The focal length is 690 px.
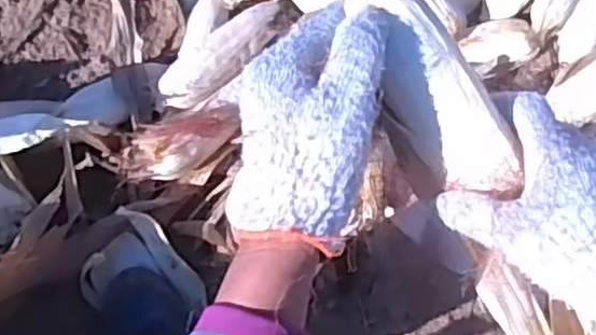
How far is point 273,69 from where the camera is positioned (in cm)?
32.9

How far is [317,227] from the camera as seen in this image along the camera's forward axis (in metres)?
0.322

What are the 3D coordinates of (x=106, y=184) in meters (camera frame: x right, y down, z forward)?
(-0.226, 0.017, 0.857)

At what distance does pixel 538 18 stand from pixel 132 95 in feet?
1.675

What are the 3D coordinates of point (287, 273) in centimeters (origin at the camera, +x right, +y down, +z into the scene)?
(-0.4, 4.7, 32.1)

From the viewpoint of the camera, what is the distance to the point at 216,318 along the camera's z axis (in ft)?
1.070

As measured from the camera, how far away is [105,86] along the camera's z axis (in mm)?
855

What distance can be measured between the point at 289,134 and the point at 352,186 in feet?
0.129

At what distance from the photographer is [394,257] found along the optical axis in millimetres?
798

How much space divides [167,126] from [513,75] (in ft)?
1.446

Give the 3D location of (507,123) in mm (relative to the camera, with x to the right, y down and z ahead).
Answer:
(121, -26, 386)

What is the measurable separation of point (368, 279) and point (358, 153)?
514mm

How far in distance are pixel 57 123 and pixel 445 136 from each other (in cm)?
50.2

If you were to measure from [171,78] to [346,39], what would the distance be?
0.543 m

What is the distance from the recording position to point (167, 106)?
82.2cm

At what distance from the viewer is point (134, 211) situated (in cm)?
79.3

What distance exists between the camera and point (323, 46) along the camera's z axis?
336 millimetres

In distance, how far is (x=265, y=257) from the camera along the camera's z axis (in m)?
0.322
